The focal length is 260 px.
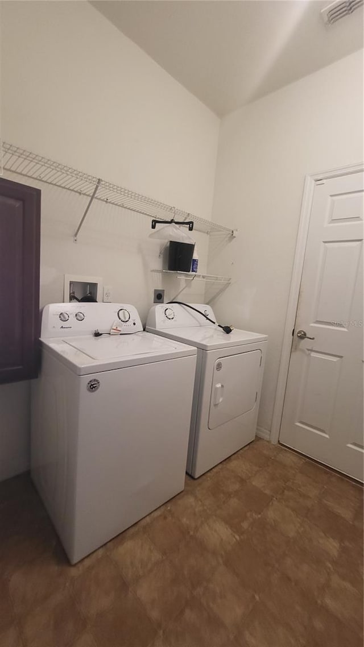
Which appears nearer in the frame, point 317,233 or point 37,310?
point 37,310

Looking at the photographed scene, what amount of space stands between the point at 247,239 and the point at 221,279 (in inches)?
15.9

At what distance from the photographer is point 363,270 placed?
1.63 m

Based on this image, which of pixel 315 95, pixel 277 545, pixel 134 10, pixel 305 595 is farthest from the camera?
pixel 315 95

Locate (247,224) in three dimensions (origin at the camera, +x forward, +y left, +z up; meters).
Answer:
(2.20, -0.55, 0.84)

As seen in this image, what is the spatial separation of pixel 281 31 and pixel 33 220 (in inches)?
72.3

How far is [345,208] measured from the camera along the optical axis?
1.69 m

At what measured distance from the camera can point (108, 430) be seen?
42.6 inches

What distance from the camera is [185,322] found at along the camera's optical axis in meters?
2.03

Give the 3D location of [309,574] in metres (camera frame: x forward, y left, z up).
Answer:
(1.14, -0.56, -1.10)

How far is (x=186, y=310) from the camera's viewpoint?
2078mm

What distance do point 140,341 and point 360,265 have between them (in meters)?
1.45

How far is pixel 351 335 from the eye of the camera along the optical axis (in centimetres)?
171

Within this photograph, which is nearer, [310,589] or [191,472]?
[310,589]

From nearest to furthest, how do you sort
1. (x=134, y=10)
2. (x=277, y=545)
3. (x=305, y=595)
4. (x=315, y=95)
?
1. (x=305, y=595)
2. (x=277, y=545)
3. (x=134, y=10)
4. (x=315, y=95)

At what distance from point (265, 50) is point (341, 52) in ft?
1.54

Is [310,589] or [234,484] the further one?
[234,484]

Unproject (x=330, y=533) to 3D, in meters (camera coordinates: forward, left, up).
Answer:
(1.35, -0.77, -1.08)

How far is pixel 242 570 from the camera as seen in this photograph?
3.71 feet

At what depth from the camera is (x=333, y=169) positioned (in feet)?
5.67

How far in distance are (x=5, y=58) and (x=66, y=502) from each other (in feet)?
6.81

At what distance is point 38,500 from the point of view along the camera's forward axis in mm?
1410

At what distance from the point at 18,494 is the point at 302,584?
4.76 feet
